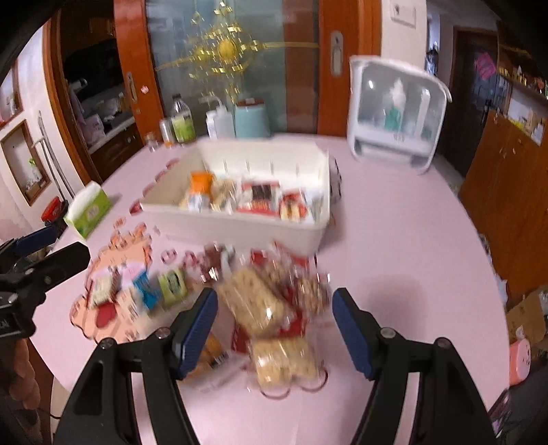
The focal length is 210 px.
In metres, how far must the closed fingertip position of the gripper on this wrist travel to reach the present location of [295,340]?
0.13

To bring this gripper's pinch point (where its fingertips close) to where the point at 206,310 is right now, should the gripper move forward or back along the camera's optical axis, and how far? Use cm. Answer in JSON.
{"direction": "back", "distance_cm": 3.4}

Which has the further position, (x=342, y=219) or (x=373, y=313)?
(x=342, y=219)

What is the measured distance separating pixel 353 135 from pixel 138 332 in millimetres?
624

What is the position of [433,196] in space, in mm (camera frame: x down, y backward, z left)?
(-102, -423, -411)

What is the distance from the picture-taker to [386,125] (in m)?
0.43

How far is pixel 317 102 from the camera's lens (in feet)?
1.92

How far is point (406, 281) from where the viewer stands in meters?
0.28

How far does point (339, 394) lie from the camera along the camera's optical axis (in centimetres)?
18.9

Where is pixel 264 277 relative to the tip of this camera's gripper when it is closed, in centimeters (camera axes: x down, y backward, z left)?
(1.7, -13.5, 1.4)

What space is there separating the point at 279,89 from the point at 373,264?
616mm

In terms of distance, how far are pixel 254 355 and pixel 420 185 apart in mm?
554

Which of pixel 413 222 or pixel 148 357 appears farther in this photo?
pixel 413 222

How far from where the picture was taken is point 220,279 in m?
0.29

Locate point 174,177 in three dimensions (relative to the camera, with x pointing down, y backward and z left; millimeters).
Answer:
(-121, -387, 208)

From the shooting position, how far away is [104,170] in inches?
42.61

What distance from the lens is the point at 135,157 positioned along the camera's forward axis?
664 mm

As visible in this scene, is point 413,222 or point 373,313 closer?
point 373,313

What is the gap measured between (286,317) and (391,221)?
0.940 ft

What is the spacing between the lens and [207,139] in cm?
68.1

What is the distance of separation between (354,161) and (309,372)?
0.52m

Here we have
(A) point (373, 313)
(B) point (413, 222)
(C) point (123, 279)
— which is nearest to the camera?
(A) point (373, 313)

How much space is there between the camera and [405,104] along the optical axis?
382 mm

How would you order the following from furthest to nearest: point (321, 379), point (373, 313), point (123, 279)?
point (123, 279)
point (373, 313)
point (321, 379)

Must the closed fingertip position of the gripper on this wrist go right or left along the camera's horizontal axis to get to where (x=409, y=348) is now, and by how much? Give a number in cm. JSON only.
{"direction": "right", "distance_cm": 5.0}

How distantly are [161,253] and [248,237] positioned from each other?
175 mm

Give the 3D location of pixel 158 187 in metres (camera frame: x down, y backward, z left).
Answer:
(-0.093, -0.346, 0.220)
